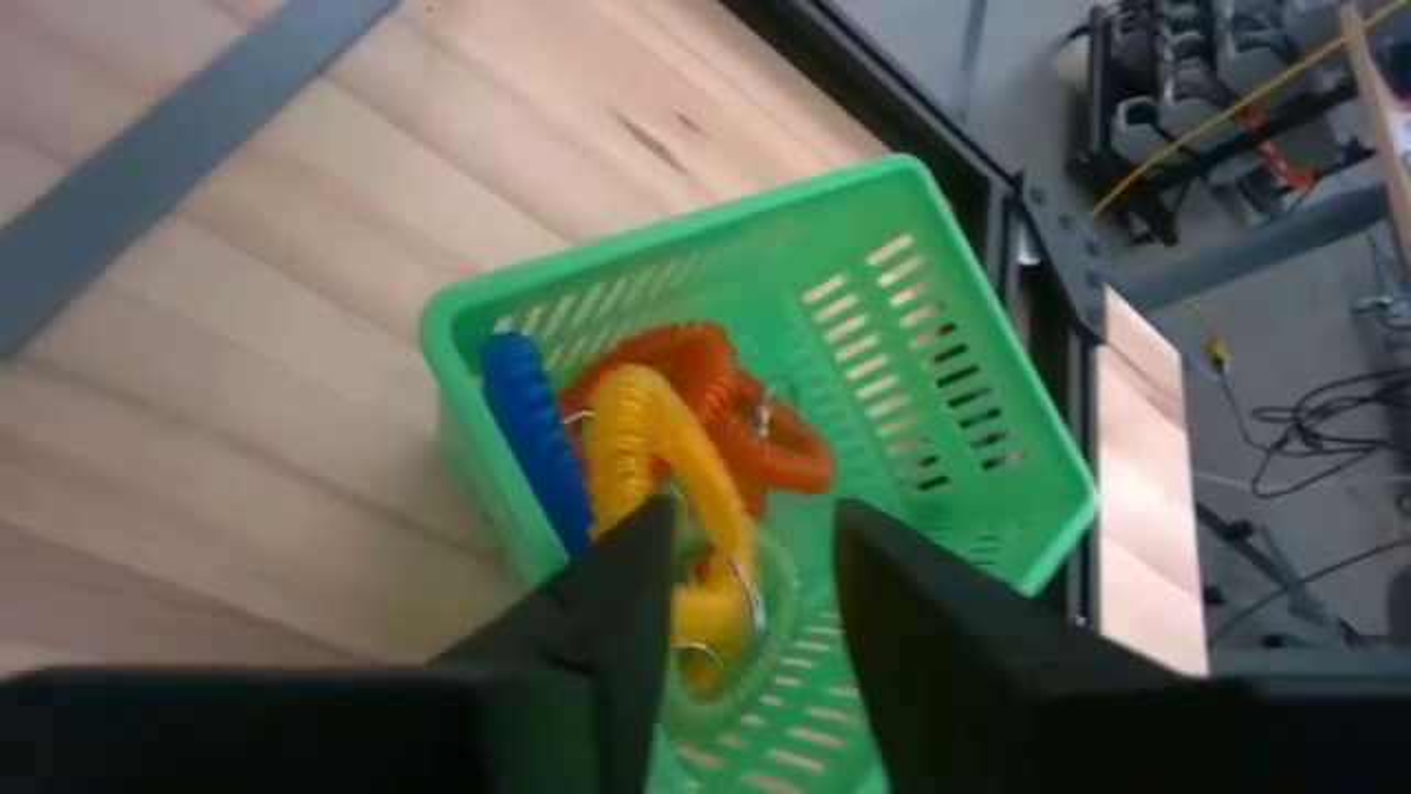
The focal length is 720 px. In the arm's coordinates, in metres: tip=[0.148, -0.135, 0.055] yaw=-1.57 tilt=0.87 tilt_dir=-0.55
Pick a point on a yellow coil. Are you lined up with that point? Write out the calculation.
Yellow coil: at (644, 428)
Where the gripper would land if lowered vertically: (569, 574)
Gap right in the image ≈ -0.008 m (as if seen from straight overhead; perspective puts the point's pixel right of the landing spot)
Gap up in the image ≈ 0.021 m
Image right, in the arm's axes = (cos(yaw), sin(yaw)) = (cos(-1.57), sin(-1.57)) = (0.001, -1.000)
Image up, in the arm's axes = (-sin(yaw), cos(yaw)) = (1.000, 0.001)
Move = gap right × image right + gap up × image up = -0.008 × (0.001, -1.000) + 0.021 × (1.000, 0.001) = (0.021, 0.008) m
New position = tip + move = (0.148, -0.135) + (0.021, 0.008) = (0.169, -0.127) m
Distance to move = √(0.021² + 0.008²) = 0.022 m
Lined up (within 0.02 m)? 0.022 ≥ 0.02, so no
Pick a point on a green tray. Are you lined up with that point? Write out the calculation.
Green tray: at (830, 265)
Where the gripper would land if lowered vertically: (569, 574)
Gap right in the image ≈ 0.068 m
Gap up in the image ≈ 0.094 m
Image right, in the arm's axes = (cos(yaw), sin(yaw)) = (cos(-1.57), sin(-1.57)) = (0.001, -1.000)
Image up, in the arm's axes = (-sin(yaw), cos(yaw)) = (1.000, 0.001)
Move = gap right × image right + gap up × image up = 0.068 × (0.001, -1.000) + 0.094 × (1.000, 0.001) = (0.094, -0.068) m
New position = tip + move = (0.148, -0.135) + (0.094, -0.068) = (0.242, -0.203) m
Distance to move = √(0.094² + (-0.068)²) = 0.116 m
Lined up (within 0.02 m)? 0.116 ≥ 0.02, so no
